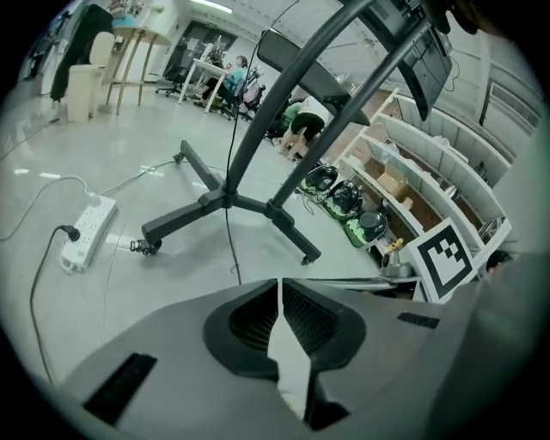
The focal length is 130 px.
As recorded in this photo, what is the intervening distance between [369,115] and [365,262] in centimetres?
287.3

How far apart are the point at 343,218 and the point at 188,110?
262.6 centimetres

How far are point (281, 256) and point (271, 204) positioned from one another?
8.87 inches

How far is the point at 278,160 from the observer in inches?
70.18

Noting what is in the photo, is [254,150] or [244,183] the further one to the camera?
[244,183]

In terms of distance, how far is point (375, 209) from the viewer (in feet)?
3.883

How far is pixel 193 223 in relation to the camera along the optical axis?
16.44 inches

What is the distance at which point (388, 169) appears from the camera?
3.813ft

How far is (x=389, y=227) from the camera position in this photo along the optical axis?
1.550m

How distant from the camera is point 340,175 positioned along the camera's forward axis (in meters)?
2.340

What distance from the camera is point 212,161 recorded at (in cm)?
78.5

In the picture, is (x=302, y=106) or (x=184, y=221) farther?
(x=302, y=106)

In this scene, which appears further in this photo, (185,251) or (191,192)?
(191,192)

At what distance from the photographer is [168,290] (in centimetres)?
24.5

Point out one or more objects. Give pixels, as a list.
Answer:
- cable (229, 237)

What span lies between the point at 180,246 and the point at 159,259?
0.236ft

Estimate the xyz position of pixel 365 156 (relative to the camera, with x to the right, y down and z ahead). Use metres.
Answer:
(1.657, -1.114, 2.001)

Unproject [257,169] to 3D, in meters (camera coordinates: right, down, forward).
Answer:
(-0.161, -0.417, 1.100)
